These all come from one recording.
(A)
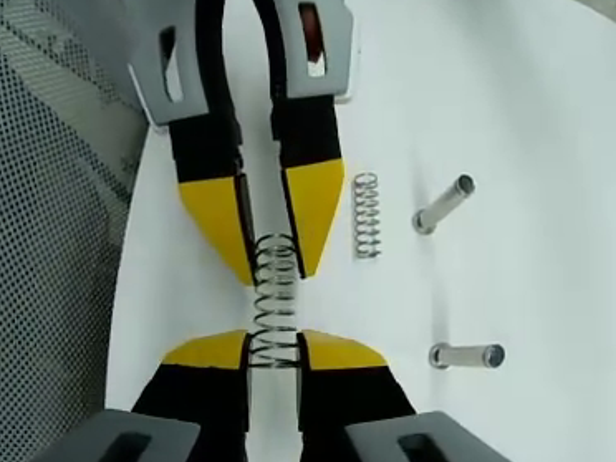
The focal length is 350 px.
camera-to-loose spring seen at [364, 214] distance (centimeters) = 22
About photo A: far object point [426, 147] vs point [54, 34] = point [426, 147]
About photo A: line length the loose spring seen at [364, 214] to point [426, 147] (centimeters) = 8
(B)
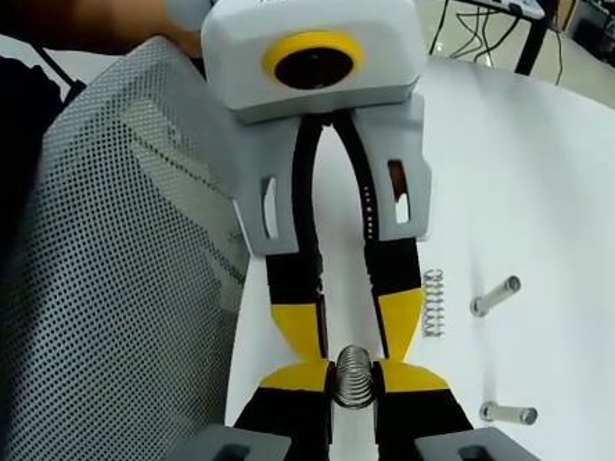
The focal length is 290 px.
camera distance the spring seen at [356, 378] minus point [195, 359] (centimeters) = -10
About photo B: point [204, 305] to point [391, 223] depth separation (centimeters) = 11
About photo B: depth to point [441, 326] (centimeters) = 19
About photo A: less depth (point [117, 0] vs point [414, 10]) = point [117, 0]
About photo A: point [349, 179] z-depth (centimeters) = 23
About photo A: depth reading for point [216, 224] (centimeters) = 13
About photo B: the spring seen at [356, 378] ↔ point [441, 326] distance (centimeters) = 12
